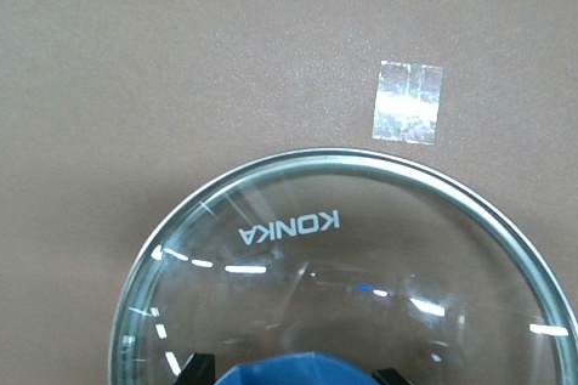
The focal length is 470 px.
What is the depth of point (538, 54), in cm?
17.8
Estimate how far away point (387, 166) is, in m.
0.17
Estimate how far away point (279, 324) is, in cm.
18.0
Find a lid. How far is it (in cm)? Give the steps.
Pixel: (362, 258)
Endpoints: (132, 270), (568, 306)
Size in the image = √((568 - 132)² + (306 - 270)²) = 437 px
True size ≈ 15.8 cm
Distance = focal length · true size / size in the image = 470 · 15.8 / 437 = 17.0 cm
